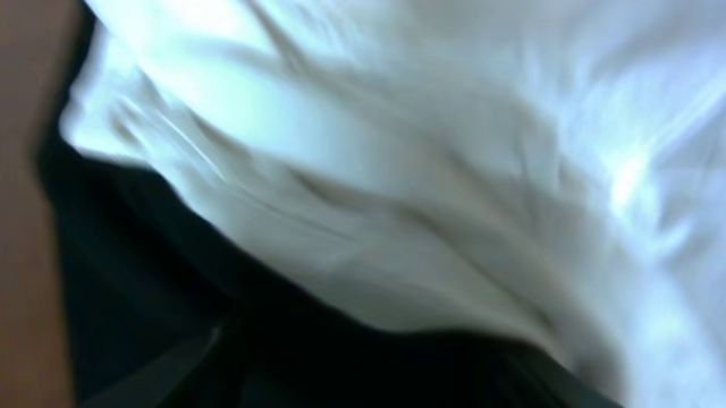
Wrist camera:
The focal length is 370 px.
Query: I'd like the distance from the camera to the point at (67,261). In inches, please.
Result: 5.7
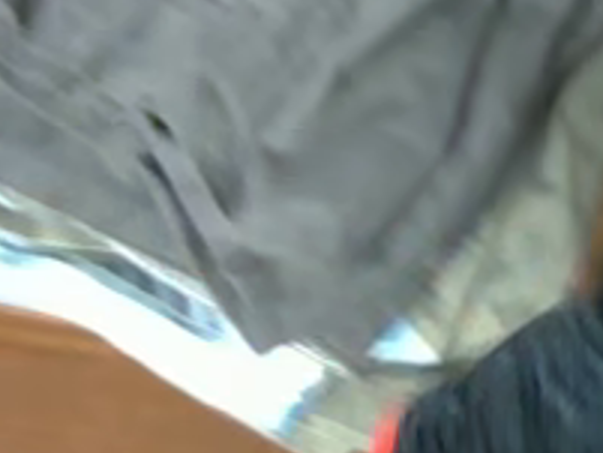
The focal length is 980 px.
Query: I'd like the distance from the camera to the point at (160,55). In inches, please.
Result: 13.7
